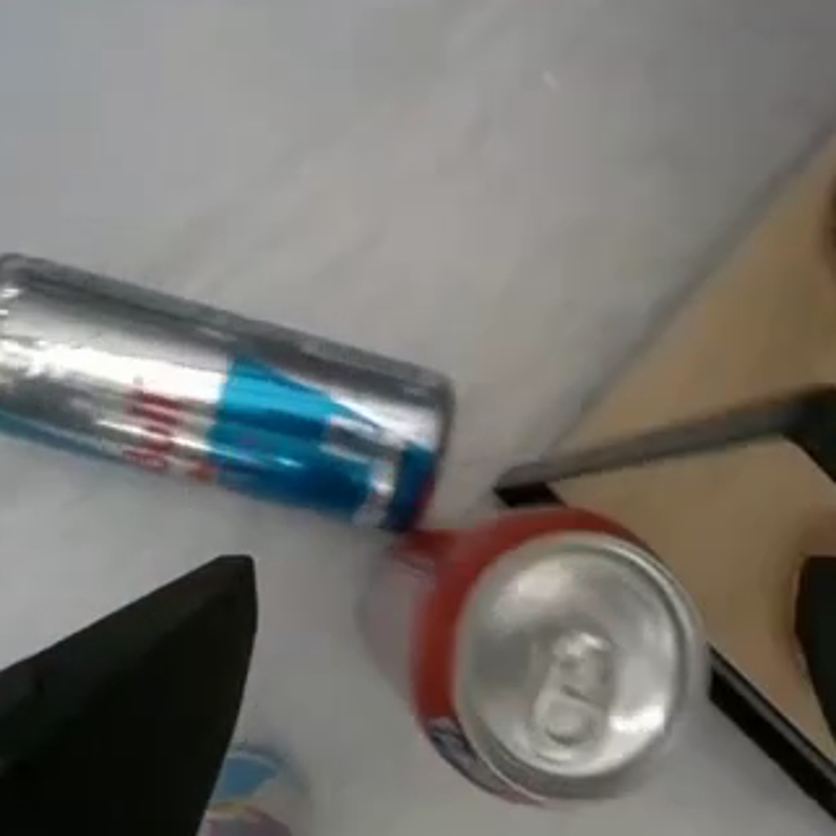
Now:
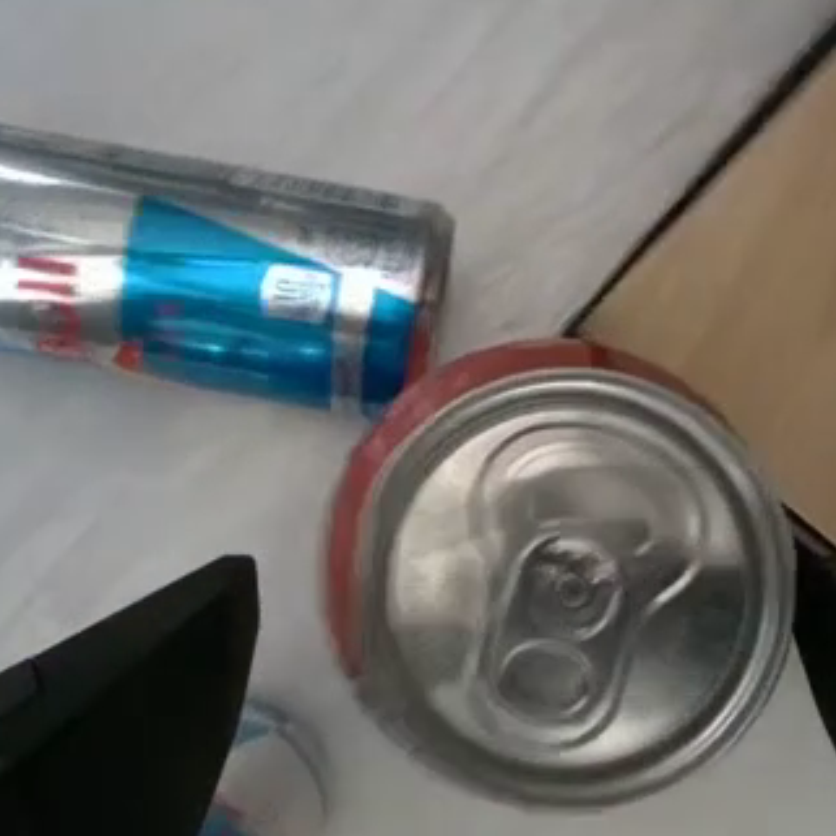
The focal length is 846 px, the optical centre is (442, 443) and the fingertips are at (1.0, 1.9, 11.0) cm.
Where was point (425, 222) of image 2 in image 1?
[442, 392]
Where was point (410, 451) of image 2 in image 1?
[493, 588]
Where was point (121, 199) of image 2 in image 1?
[217, 354]
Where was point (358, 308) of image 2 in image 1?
[393, 454]
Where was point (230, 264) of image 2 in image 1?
[301, 413]
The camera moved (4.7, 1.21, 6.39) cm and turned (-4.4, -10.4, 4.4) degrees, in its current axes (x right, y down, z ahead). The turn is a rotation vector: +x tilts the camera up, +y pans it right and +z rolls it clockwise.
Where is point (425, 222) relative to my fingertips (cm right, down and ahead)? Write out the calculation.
Match in image 1: (442, 392)
Lens distortion: small
With the camera's turn undone = (442, 392) rotated by (4.4, 10.4, -4.4) degrees = (591, 319)
Disparity in x = 591 − 425 = 166 px
Pixels from centre = 591 − 442 = 149 px
Depth = (focal length × move right − pixels from centre × move ahead) / disparity = (846 × 4.7 − 149 × 6.39) / 166 = (3976.2 − 952.11) / 166 = 3024.09 / 166 = 18.2 cm
Right of the camera = (x − centre x) × depth / focal length = (425 − 442) × 18.2 / 846 = -0.4 cm
Down from the camera = (y − centre y) × depth / focal length = (222 − 443) × 18.2 / 846 = -4.8 cm
From the fingertips = (right, down, depth) − fingertips = (-0.4, -4.8, 18.2) − (1.0, 1.9, 11.0) = (-1.4, -6.7, 7.2) cm
Between the fingers? no
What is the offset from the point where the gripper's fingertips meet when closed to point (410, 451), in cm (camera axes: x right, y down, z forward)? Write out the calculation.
Match in image 1: (493, 588)
Lens distortion: small
With the camera's turn undone = (493, 588) rotated by (4.4, 10.4, -4.4) degrees = (658, 515)
Disparity in x = 658 − 410 = 248 px
Pixels from centre = 658 − 442 = 216 px
Depth = (focal length × move right − pixels from centre × move ahead) / disparity = (846 × 4.7 − 216 × 6.39) / 248 = (3976.2 − 1380.24) / 248 = 2595.96 / 248 = 10.5 cm
Right of the camera = (x − centre x) × depth / focal length = (410 − 442) × 10.5 / 846 = -0.4 cm
Down from the camera = (y − centre y) × depth / focal length = (451 − 443) × 10.5 / 846 = 0.1 cm
From the fingertips = (right, down, depth) − fingertips = (-0.4, 0.1, 10.5) − (1.0, 1.9, 11.0) = (-1.4, -1.8, -0.5) cm
Between the fingers? no
